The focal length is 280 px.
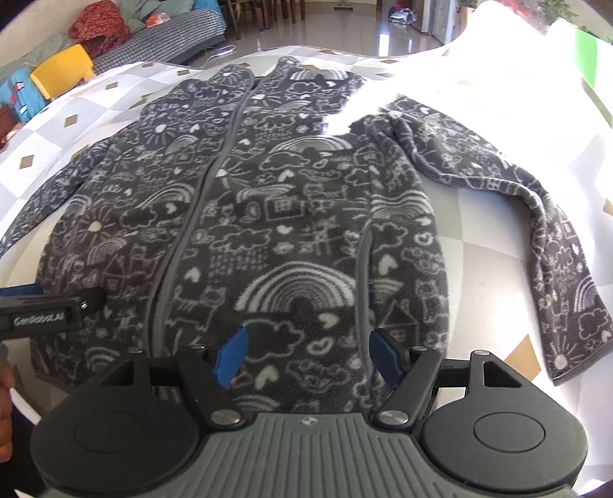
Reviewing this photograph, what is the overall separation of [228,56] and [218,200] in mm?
1950

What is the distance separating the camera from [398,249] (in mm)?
190

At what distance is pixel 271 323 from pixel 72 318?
0.425 feet

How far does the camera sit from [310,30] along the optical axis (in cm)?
201.2

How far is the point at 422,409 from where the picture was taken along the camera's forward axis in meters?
0.060

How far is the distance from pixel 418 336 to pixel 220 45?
2454mm

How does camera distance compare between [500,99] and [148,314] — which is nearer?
[148,314]

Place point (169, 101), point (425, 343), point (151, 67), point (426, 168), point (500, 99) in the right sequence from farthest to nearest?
point (151, 67) > point (500, 99) > point (169, 101) > point (426, 168) > point (425, 343)

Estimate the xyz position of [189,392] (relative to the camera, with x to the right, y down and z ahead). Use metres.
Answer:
(-0.031, 0.033, 0.065)

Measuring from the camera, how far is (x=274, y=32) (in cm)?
199.6

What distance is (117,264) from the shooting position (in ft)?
0.619

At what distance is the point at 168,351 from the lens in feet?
0.545

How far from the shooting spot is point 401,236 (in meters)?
0.195

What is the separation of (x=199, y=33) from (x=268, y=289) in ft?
7.030

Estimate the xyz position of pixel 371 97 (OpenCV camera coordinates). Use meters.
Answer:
(0.082, -0.221, 0.325)

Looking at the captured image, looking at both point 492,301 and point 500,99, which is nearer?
point 492,301

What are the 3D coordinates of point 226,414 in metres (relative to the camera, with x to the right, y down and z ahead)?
(-0.019, 0.034, 0.057)

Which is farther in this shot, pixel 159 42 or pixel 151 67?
pixel 159 42

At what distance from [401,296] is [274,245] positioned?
9.3 cm

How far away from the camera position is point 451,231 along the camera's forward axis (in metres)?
0.212

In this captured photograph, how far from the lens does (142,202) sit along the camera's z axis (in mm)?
239

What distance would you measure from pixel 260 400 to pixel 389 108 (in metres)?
0.344

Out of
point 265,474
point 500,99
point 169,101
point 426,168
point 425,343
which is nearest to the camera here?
point 265,474
